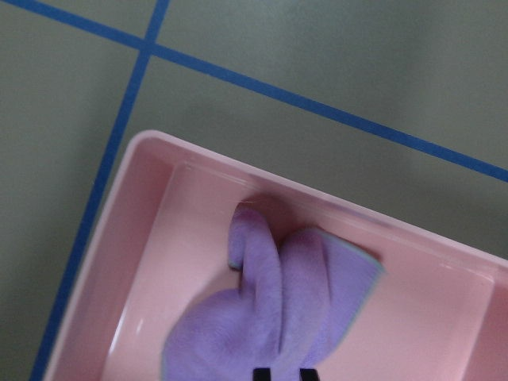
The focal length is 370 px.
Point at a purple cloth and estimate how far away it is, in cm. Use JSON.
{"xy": [278, 310], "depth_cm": 25.5}
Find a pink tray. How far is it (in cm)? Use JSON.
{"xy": [199, 155], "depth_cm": 23.1}
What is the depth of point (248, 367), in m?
0.261
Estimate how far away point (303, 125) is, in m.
0.320
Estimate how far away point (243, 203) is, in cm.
31.6
